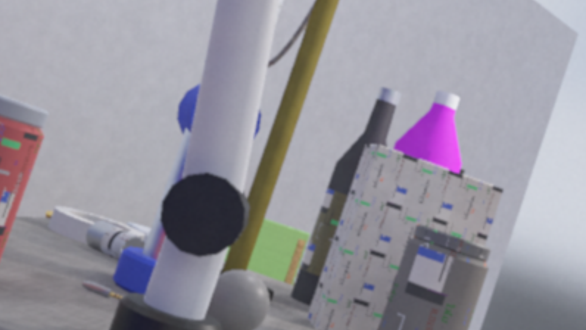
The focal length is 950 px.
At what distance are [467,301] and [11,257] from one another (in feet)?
1.399

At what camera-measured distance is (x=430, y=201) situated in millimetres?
1050

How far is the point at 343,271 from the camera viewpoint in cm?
103.8

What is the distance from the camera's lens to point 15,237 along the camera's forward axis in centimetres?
99.5

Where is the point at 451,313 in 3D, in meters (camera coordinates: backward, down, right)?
(-0.911, 0.143, 0.153)

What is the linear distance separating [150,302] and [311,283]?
0.587 meters

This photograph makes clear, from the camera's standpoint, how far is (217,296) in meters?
0.825

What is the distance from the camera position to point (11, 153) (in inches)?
29.73

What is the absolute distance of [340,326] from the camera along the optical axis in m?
1.040

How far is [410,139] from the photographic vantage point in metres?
1.161

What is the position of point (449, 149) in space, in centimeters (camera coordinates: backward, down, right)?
(-115.4, -1.9, 19.2)

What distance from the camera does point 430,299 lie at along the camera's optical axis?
0.910m
